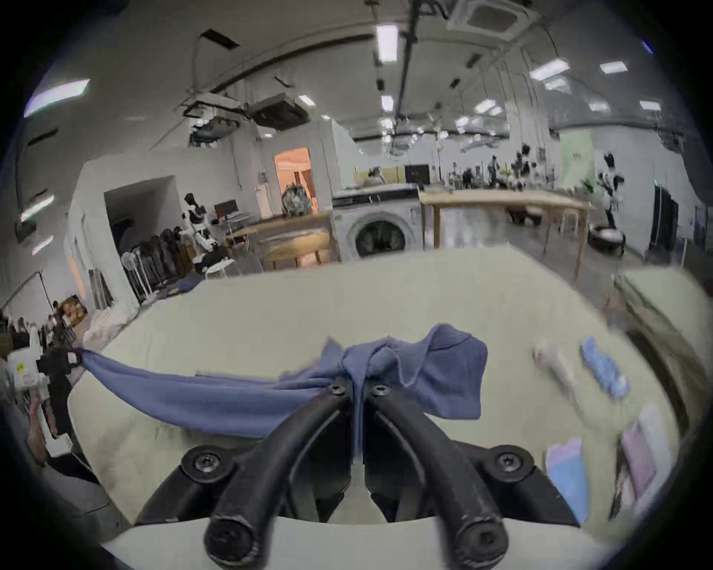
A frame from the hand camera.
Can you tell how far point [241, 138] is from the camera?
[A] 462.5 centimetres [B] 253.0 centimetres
[A]
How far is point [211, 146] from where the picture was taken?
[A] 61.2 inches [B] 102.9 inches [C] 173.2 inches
[C]
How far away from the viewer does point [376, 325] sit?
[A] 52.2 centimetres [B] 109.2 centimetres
[A]
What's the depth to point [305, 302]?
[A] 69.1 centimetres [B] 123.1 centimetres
[A]
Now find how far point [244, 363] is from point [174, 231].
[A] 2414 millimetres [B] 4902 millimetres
[B]
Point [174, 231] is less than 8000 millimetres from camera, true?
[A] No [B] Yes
[B]
